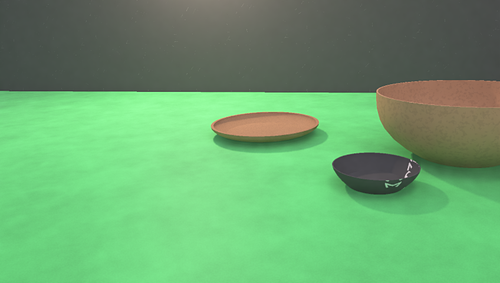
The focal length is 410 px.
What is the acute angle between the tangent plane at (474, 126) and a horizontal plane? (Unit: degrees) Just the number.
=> 83
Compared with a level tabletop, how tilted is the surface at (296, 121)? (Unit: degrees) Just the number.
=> 24
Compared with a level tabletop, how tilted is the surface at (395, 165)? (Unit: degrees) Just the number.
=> 53
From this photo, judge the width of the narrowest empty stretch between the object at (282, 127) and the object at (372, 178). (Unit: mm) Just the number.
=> 104
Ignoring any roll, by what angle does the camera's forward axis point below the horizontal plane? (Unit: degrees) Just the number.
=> 16
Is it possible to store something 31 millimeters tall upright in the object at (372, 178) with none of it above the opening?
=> Nope.
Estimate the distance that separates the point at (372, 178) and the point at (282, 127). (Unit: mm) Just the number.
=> 216
